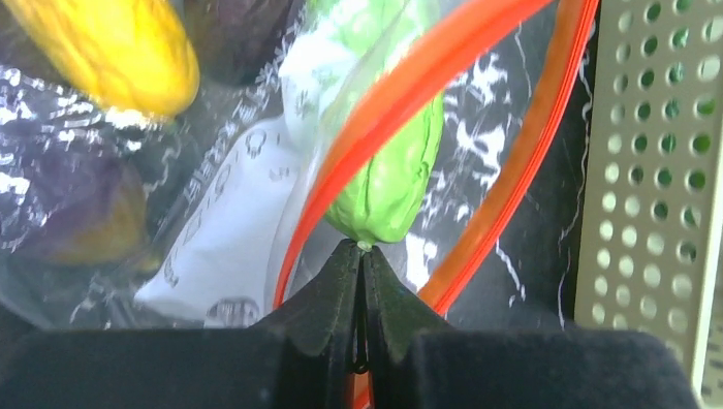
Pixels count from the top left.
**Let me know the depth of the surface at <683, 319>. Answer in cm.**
18.1 centimeters

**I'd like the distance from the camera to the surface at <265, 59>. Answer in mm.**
201 millimeters

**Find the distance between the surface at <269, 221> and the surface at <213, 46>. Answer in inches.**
3.5 inches

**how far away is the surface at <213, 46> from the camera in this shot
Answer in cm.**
19.6 centimeters

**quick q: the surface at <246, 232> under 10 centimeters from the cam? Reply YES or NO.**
NO

